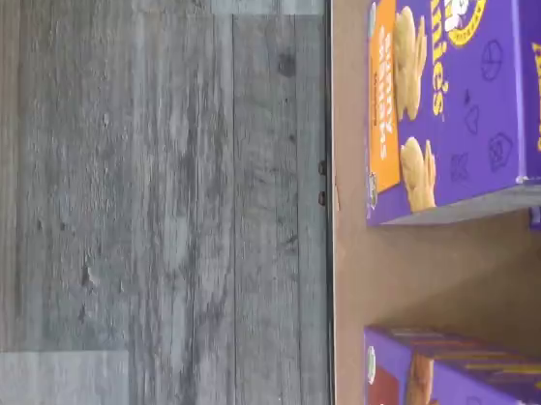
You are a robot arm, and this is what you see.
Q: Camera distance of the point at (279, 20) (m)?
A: Approximately 0.444m.
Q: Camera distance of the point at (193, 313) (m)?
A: Approximately 0.422m.
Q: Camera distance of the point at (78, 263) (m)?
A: Approximately 0.422m.
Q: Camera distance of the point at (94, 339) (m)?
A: Approximately 0.417m.
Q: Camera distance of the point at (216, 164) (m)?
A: Approximately 0.432m.
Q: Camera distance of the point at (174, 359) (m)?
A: Approximately 0.418m.
